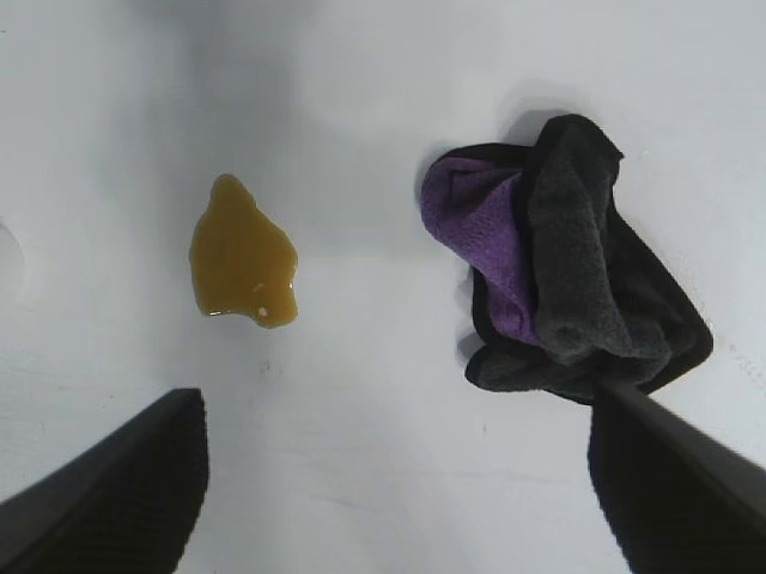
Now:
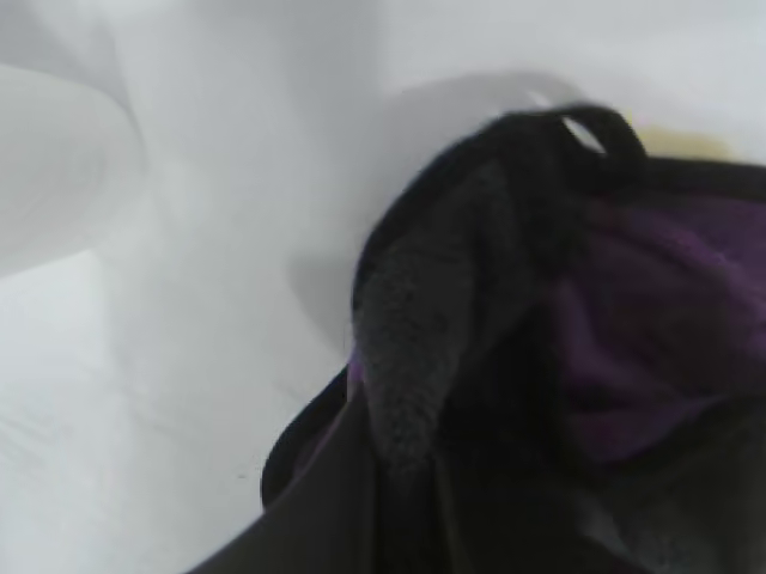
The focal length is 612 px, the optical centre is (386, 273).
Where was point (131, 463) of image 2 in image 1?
[39, 407]
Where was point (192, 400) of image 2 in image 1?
[57, 359]
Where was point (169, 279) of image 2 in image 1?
[29, 300]
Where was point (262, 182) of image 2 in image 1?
[57, 237]
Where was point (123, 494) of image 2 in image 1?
[40, 427]
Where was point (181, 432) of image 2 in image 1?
[57, 379]
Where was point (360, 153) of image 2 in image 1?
[94, 210]
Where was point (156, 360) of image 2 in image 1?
[35, 345]
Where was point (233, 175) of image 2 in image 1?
[43, 238]
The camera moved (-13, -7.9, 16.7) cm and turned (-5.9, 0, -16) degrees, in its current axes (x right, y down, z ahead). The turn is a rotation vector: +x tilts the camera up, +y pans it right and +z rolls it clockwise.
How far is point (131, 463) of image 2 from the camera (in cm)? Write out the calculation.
Match in image 1: (39, 407)
Lens distortion: small
Corrected for the turn = (39, 407) rotated by (5.9, 0, 16) degrees = (27, 244)
Parallax in y = 244 − 463 = -219 px
Pixels from centre = 244 − 273 = -29 px
Depth = (focal length × move down − pixels from centre × move ahead) ÷ parallax = (612 × (-7.9) − (-29) × 16.7) ÷ (-219) = (-4834.8 − (-484.3)) ÷ (-219) = -4350.5 ÷ (-219) = 19.9 cm
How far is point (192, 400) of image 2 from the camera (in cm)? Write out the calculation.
Match in image 1: (57, 359)
Lens distortion: small
Corrected for the turn = (57, 359) rotated by (5.9, 0, 16) degrees = (55, 203)
Parallax in y = 203 − 400 = -197 px
Pixels from centre = 203 − 273 = -70 px
Depth = (focal length × move down − pixels from centre × move ahead) ÷ parallax = (612 × (-7.9) − (-70) × 16.7) ÷ (-197) = (-4834.8 − (-1169)) ÷ (-197) = -3665.8 ÷ (-197) = 18.6 cm
